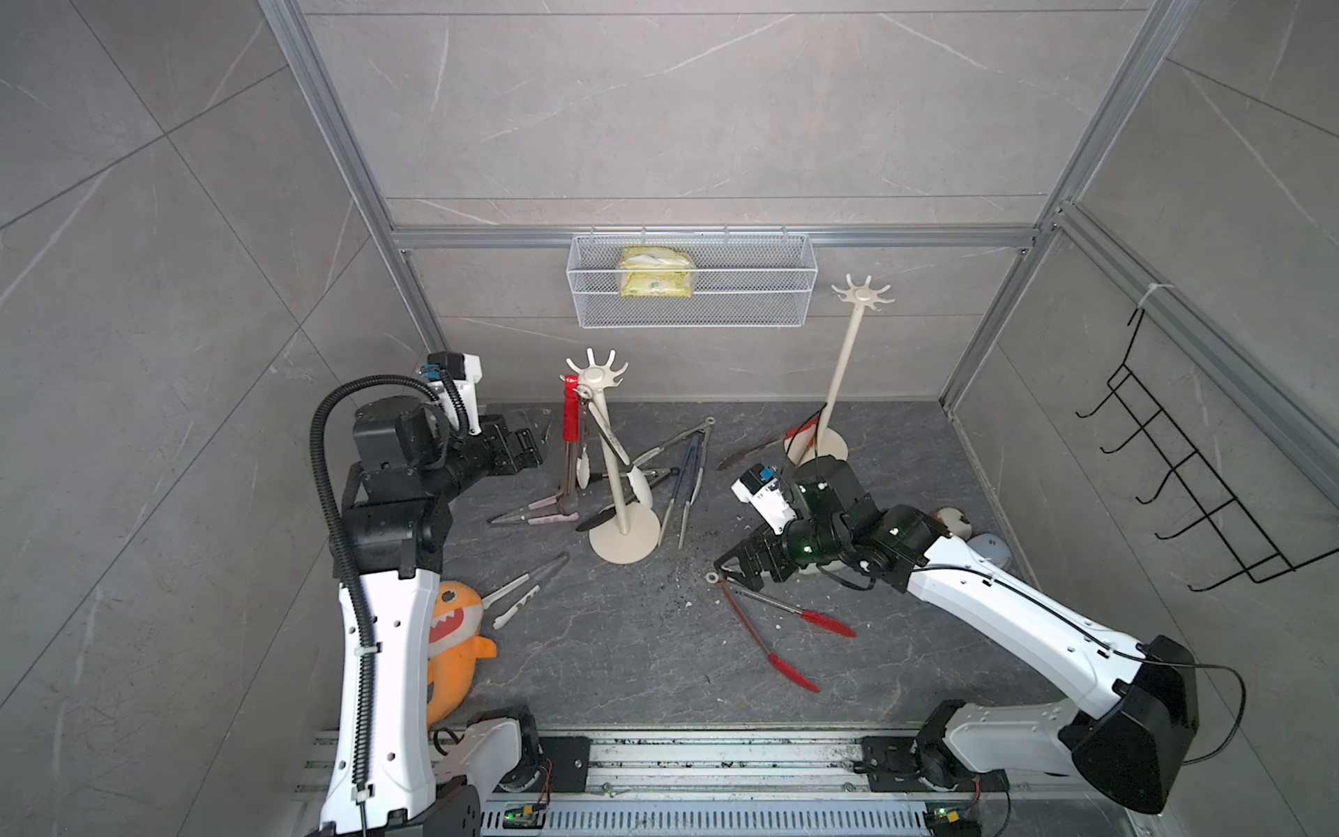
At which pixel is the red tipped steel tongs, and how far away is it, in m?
(825, 622), 0.909 m
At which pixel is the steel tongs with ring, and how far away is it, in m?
(708, 421), 1.176 m
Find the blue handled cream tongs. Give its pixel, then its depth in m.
(697, 455), 1.119 m
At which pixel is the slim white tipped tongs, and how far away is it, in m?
(488, 600), 0.906 m
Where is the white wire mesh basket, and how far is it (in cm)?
(768, 284), 90.6 cm
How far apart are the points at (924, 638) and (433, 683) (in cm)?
81.1
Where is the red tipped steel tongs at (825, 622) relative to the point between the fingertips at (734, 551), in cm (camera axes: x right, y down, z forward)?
18.0, 16.1, 16.3
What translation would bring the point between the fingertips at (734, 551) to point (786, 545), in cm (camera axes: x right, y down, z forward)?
5.8, -2.6, -9.2
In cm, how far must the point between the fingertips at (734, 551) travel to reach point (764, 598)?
21.3
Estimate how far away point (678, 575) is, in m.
0.95
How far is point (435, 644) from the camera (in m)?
0.80
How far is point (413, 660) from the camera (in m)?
0.41
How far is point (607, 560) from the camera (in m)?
0.97
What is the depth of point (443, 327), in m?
1.11
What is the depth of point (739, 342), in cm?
112.9
